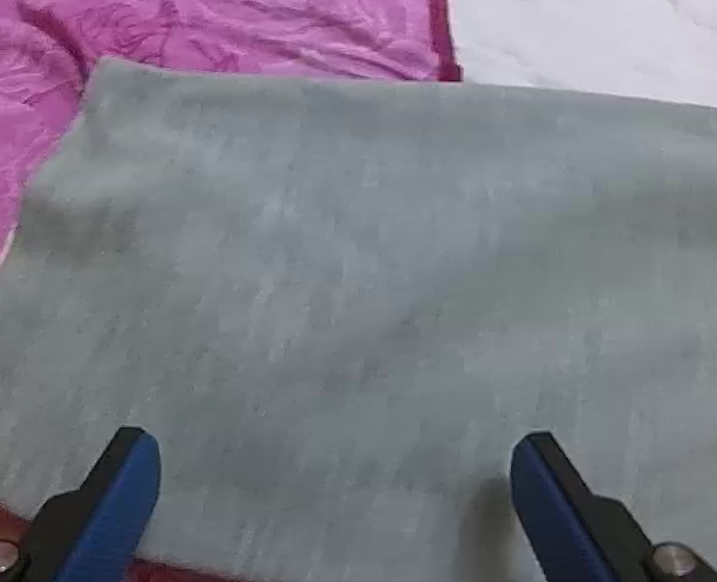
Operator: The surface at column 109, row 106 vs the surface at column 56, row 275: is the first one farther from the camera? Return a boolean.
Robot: true
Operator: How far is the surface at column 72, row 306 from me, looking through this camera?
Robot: 13.2cm
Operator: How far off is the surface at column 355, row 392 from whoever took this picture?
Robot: 13.4cm
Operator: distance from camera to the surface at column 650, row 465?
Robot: 13.3cm
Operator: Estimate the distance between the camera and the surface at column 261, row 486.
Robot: 12.3cm
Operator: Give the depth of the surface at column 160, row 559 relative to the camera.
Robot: 11.6cm
